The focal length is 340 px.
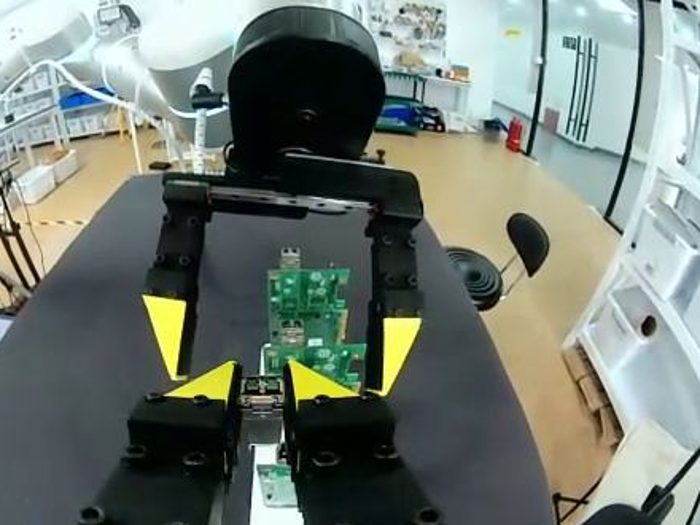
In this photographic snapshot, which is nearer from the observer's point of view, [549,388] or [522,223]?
[522,223]

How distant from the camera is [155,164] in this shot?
2.564 meters

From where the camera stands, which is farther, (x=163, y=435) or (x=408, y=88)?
(x=408, y=88)

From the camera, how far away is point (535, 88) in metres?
3.515

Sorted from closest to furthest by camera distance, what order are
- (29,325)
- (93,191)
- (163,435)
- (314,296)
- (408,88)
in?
(163,435)
(314,296)
(29,325)
(93,191)
(408,88)

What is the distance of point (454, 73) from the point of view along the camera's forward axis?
3949mm

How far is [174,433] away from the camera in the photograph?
2.61 inches

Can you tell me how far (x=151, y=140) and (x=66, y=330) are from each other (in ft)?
11.594

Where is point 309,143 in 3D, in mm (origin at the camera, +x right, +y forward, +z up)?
(-18, 157, 58)

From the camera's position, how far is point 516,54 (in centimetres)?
357.4

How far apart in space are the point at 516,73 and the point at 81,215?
5.217 meters

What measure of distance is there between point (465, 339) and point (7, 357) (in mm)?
611

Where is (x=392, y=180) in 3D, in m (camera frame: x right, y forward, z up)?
(0.024, 0.177, 0.043)

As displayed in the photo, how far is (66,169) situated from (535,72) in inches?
218.80

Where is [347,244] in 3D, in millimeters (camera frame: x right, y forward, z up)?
(-4, 557, 30)

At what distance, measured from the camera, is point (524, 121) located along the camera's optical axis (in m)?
3.898

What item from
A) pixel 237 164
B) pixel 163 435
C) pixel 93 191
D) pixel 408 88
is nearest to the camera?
pixel 163 435

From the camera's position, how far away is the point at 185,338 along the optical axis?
136 millimetres

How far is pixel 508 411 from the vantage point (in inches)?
12.70

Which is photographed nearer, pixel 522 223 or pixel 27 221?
pixel 522 223

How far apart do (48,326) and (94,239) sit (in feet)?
0.737

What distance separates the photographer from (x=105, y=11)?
7.495 feet

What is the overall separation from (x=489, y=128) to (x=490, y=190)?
210.0cm
